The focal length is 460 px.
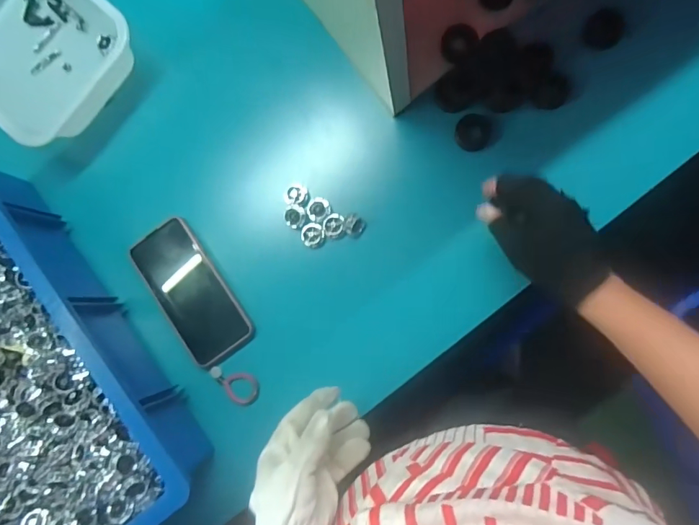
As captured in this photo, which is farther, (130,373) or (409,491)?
(130,373)

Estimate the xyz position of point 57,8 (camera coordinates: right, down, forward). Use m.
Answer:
(-0.402, -0.349, 0.633)

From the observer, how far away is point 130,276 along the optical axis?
0.593m

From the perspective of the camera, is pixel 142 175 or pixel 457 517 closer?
pixel 457 517

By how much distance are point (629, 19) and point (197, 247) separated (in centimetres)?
55.6

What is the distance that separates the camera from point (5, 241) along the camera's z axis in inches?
18.85

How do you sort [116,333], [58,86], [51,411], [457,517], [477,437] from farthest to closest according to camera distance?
[58,86], [116,333], [51,411], [477,437], [457,517]

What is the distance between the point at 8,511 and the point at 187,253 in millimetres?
340

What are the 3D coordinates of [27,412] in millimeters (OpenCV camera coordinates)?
(-336, 157, 481)

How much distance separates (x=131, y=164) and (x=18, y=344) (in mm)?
257

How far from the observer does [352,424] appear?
1.433 ft

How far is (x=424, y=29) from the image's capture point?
51.1 cm

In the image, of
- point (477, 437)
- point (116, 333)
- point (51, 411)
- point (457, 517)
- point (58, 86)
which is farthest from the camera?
point (58, 86)

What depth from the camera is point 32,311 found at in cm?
50.6

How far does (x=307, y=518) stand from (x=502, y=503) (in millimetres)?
156

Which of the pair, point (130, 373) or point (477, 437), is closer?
point (477, 437)

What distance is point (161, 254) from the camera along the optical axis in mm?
546

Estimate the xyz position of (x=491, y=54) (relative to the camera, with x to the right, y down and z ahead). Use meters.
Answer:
(0.155, -0.228, 0.506)

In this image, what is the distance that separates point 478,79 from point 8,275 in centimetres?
55.2

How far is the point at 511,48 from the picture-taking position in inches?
19.90

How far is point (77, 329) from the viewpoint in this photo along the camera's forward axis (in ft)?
1.489

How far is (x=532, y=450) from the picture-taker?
14.67 inches

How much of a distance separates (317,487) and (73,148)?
508 millimetres
